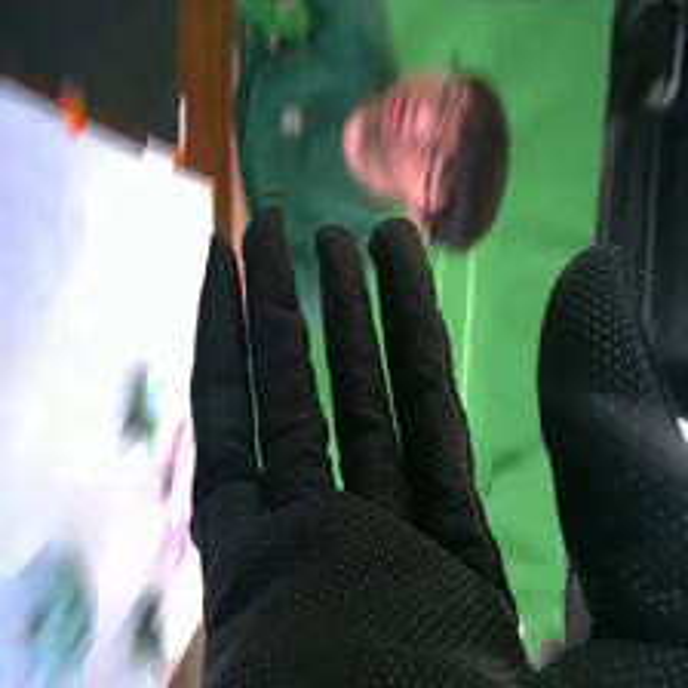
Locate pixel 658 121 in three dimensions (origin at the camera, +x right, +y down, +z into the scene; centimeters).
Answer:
(194.1, -77.3, 214.6)

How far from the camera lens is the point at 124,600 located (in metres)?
0.29

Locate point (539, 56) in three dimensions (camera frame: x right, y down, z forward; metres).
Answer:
(0.677, -0.567, 1.216)

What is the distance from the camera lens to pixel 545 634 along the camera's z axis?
4.431ft

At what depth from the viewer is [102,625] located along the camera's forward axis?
264 mm

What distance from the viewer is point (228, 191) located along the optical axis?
1.504ft

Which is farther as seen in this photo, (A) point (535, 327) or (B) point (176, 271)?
(A) point (535, 327)

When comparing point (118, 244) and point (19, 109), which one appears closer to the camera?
point (19, 109)

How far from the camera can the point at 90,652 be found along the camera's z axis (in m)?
0.25

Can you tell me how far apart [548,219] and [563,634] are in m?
0.90

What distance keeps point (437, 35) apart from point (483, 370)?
2.322 feet

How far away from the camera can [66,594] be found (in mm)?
208

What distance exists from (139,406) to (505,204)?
50.18 inches

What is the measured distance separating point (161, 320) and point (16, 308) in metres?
0.13

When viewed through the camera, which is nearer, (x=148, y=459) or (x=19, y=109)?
(x=19, y=109)

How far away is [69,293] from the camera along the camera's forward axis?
22.7 cm

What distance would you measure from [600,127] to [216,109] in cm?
133.7

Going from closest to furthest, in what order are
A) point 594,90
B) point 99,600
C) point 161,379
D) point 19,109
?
point 19,109 → point 99,600 → point 161,379 → point 594,90

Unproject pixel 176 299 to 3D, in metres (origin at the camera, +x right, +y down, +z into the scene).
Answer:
(-0.172, -0.024, 0.348)

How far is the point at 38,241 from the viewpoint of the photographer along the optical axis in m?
0.21

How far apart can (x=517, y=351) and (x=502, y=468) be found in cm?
25.9

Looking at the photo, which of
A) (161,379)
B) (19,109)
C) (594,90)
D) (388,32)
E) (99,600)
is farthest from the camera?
(594,90)

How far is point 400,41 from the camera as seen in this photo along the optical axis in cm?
123.6
